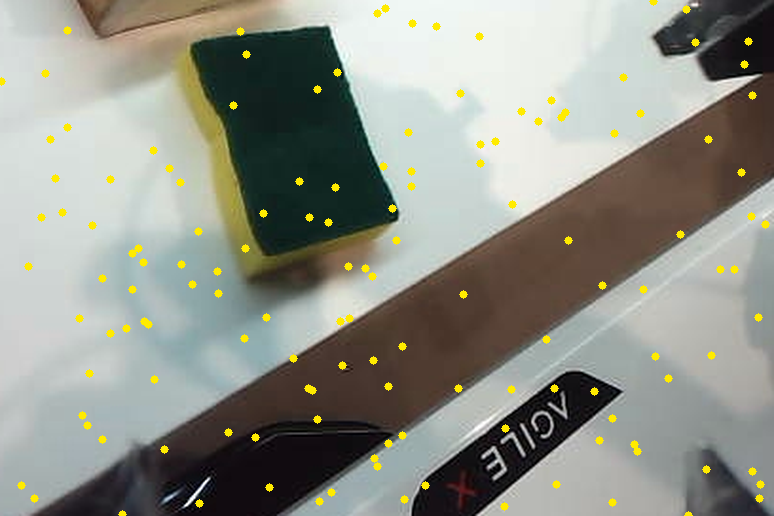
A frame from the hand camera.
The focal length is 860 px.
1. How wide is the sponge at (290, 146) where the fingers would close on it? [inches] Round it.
3 in.
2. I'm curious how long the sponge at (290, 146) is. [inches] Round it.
4 in.
